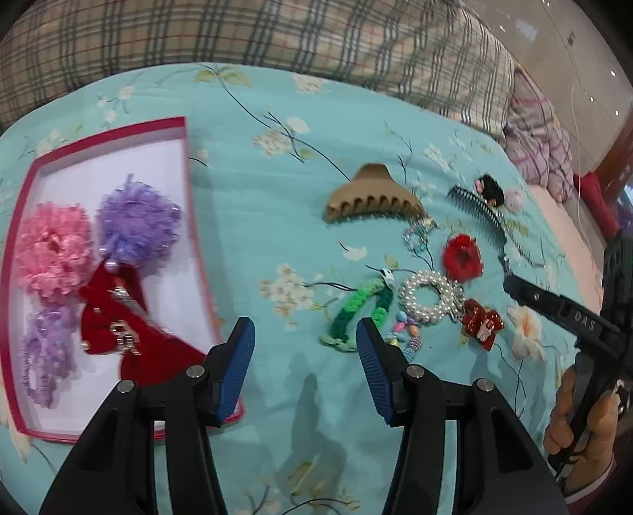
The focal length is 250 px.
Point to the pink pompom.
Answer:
(55, 245)

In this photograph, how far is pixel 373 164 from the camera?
0.25 metres

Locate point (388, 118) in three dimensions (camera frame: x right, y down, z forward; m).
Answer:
(0.120, -0.225, 0.348)

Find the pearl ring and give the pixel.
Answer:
[432,295]

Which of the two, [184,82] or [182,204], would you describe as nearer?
[182,204]

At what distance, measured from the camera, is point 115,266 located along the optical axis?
0.433 feet

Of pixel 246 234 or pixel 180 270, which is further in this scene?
pixel 246 234

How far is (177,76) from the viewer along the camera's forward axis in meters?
0.23

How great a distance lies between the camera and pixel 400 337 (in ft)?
0.67

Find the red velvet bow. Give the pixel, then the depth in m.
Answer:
(115, 318), 0.126 m

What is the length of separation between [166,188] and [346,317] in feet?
0.66

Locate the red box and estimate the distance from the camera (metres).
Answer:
(184, 128), 0.218 metres

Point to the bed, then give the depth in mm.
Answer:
[276, 196], 240 mm

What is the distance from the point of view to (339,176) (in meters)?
0.28

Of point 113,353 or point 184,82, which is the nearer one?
point 113,353

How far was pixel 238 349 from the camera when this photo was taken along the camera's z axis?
3.53 inches

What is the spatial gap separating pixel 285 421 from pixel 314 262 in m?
0.13

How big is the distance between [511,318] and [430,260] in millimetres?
142

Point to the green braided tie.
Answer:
(354,306)

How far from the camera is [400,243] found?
0.842 feet

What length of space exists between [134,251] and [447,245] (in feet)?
0.98

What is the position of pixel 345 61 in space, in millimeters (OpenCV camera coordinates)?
(55, -339, 330)

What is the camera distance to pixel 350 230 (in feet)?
0.81
